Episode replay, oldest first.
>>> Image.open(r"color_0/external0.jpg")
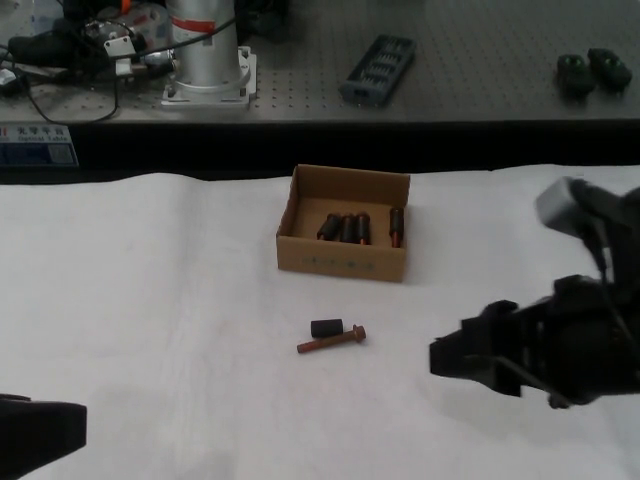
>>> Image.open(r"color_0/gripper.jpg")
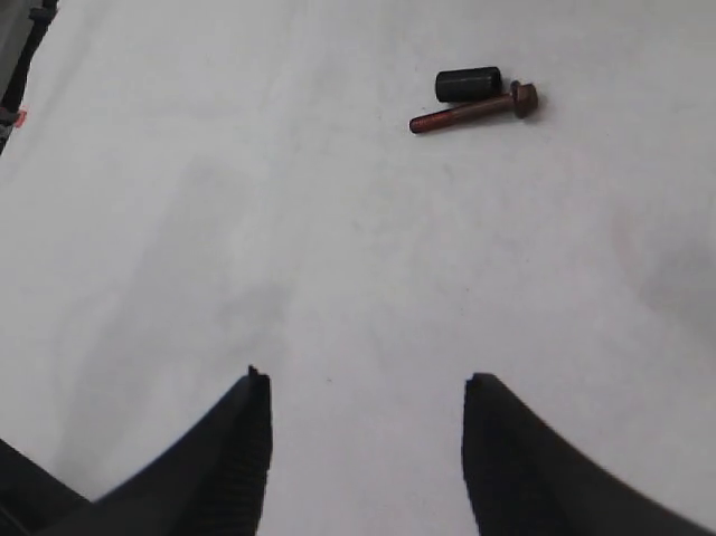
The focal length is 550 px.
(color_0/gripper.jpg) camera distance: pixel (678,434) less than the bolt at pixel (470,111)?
yes

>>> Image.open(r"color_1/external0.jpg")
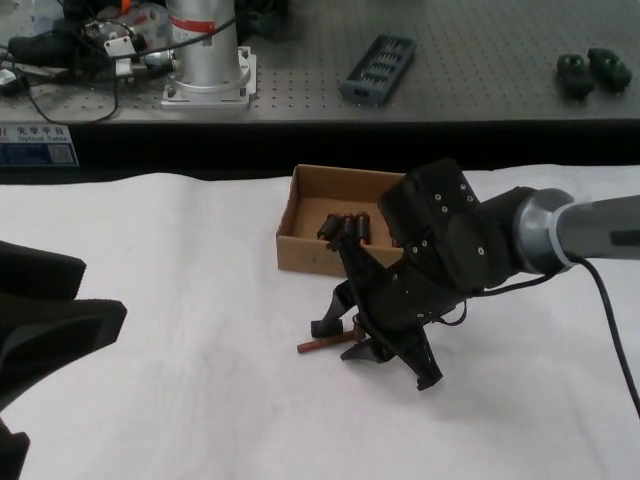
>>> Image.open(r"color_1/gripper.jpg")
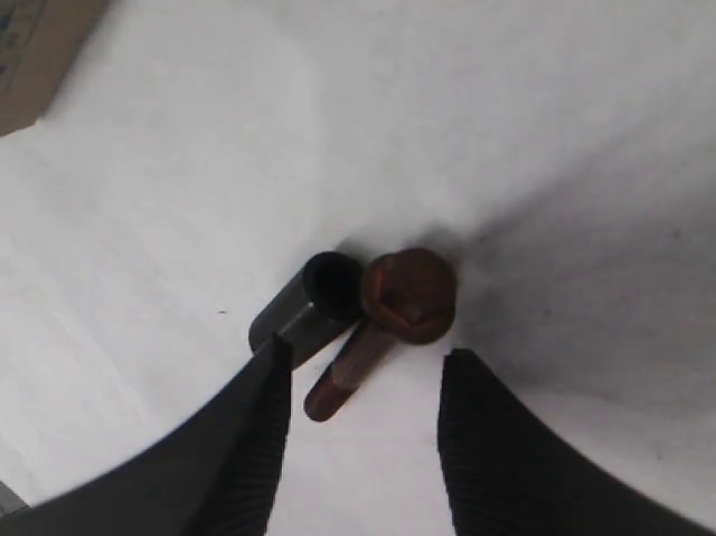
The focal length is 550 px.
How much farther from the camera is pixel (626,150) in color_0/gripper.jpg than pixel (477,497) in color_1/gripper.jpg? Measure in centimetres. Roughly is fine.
16 cm

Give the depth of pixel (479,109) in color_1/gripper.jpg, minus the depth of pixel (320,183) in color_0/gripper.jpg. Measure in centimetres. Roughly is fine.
-27 cm

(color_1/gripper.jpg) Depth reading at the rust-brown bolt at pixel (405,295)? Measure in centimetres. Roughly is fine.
10 cm

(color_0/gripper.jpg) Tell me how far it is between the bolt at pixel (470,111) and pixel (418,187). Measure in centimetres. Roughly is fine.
5 cm

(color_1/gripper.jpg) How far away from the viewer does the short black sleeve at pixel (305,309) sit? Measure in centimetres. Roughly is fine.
12 cm

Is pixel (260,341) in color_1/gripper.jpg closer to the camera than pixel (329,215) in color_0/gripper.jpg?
yes

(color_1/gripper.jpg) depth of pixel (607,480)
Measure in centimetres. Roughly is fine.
8 cm

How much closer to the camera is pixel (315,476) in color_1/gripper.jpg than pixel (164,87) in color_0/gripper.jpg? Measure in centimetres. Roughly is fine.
31 cm

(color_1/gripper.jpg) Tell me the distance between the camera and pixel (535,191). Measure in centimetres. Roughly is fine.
9 cm

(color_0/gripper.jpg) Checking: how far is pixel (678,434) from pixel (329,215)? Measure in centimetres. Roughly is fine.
22 cm

